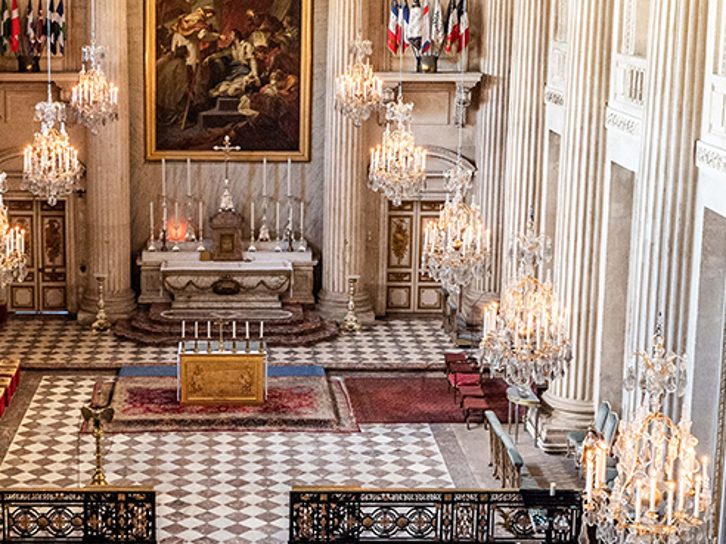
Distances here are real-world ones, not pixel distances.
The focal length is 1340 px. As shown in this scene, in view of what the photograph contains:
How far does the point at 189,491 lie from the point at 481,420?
4701mm

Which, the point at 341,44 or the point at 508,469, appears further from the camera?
the point at 341,44

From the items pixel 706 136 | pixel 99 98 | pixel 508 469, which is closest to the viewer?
pixel 706 136

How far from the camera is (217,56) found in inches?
894

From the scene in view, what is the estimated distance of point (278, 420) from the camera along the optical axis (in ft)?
61.4

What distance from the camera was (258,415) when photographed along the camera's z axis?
18894 millimetres

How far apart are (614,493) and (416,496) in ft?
18.0

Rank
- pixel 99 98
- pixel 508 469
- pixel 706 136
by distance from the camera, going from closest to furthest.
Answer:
1. pixel 706 136
2. pixel 508 469
3. pixel 99 98

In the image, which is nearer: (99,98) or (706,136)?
(706,136)

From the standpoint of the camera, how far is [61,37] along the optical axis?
71.9ft

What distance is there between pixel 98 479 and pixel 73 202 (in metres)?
8.86

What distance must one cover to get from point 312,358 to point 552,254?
467 centimetres

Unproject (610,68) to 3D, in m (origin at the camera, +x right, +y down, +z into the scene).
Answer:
(2.90, -2.43, 16.23)

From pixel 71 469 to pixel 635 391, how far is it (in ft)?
30.9

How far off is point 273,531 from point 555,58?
8.17 m

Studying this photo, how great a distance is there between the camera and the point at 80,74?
20290 mm

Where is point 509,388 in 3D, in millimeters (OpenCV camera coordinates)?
(1999, 1605, 19032)

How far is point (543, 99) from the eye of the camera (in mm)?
19816

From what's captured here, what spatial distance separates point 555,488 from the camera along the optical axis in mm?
15349

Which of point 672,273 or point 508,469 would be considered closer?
point 672,273

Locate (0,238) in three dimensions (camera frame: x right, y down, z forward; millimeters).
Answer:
(-3895, -358, 14052)

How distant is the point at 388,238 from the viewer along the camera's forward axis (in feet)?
77.4

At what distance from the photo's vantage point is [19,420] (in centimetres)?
1832
